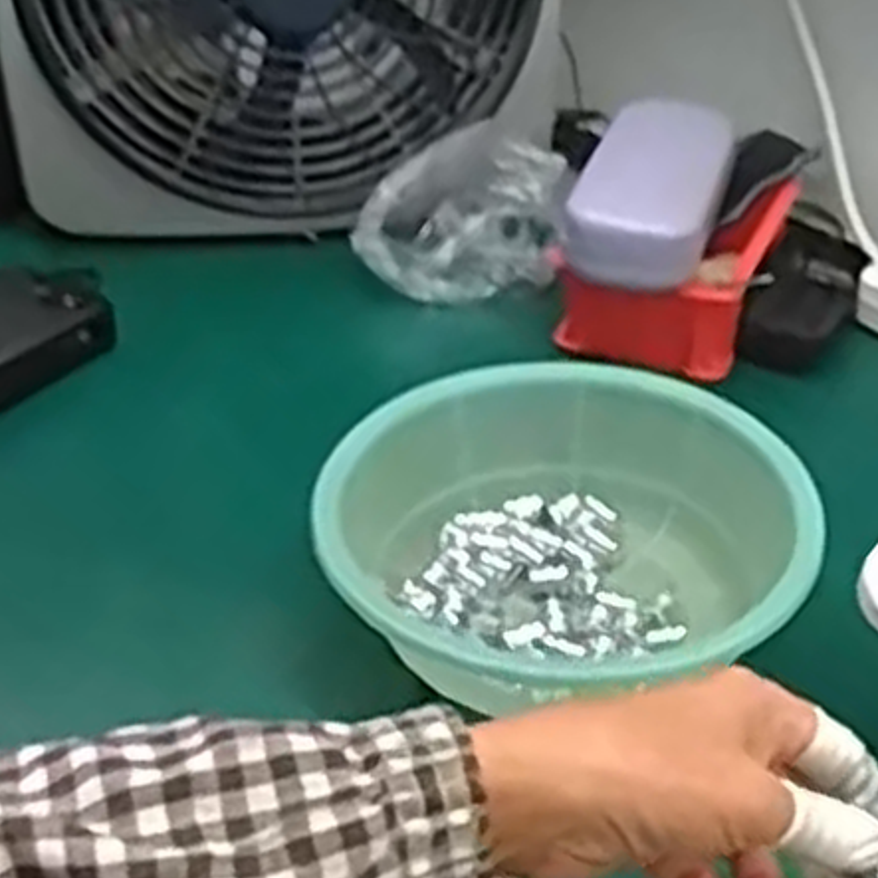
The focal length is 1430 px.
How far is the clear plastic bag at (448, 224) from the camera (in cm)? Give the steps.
Edges: (358, 215), (561, 215)
Actual span ≈ 10.8 cm
Apparent span = 561 - 358 = 203 px
Depth = focal length * actual span / apparent span = 1430 * 10.8 / 203 = 76.1 cm
